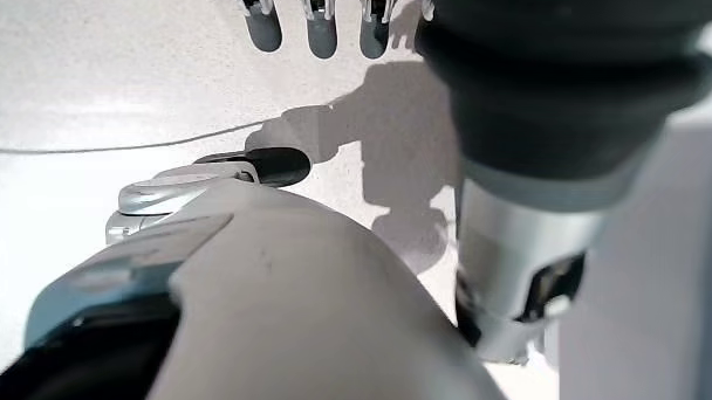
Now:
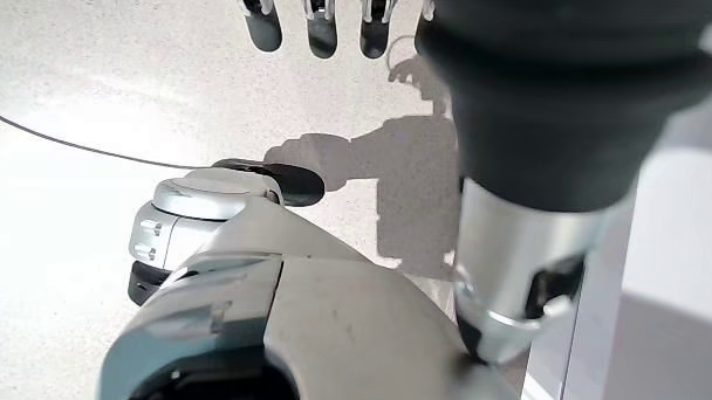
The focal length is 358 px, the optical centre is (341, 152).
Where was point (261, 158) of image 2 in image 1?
[244, 148]
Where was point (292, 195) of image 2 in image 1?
[274, 175]
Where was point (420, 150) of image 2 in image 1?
[395, 101]
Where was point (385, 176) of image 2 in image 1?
[367, 135]
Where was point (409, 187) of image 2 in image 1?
[393, 140]
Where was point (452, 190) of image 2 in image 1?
[435, 132]
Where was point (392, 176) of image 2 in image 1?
[374, 133]
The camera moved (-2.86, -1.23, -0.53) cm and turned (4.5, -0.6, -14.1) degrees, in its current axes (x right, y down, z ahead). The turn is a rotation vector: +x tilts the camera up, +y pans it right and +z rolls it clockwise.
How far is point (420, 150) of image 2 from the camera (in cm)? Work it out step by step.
Match in image 1: (395, 101)
Lens distortion: small
With the camera's turn undone = (395, 101) rotated by (-4.5, 0.6, 14.1) degrees = (406, 144)
Shift in x = 406 - 420 = -14 px
Pixels from centre = 406 - 341 = 65 px
Depth = (focal length × move right - pixels from centre × move ahead) / shift = (358 × (-2.86) - 65 × (-0.53)) / (-14) = (-1023.88 - (-34.45)) / (-14) = -989.43 / (-14) = 70.7 cm
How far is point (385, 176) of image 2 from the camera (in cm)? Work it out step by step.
Match in image 1: (367, 135)
Lens distortion: small
With the camera's turn undone = (367, 135) rotated by (-4.5, 0.6, 14.1) degrees = (371, 170)
Shift in x = 371 - 385 = -14 px
Pixels from centre = 371 - 341 = 30 px
Depth = (focal length × move right - pixels from centre × move ahead) / shift = (358 × (-2.86) - 30 × (-0.53)) / (-14) = (-1023.88 - (-15.9)) / (-14) = -1007.98 / (-14) = 72.0 cm
